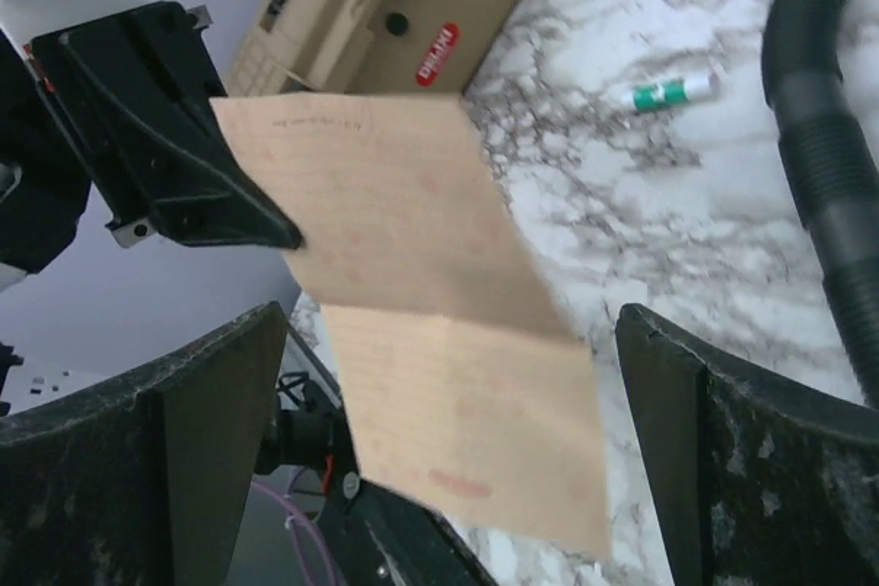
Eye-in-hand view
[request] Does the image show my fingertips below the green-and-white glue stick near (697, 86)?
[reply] yes
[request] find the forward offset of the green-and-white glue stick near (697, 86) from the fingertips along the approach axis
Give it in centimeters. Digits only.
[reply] 30.6
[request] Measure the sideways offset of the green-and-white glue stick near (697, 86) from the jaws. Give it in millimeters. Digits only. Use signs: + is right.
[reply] 189
